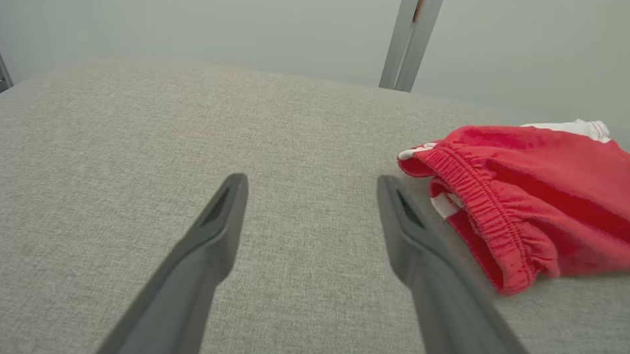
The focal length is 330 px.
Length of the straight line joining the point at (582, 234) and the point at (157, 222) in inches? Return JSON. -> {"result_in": 10.7}
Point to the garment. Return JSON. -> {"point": [545, 199]}
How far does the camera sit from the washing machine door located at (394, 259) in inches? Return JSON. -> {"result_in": null}
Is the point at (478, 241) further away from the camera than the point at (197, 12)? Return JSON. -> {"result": false}
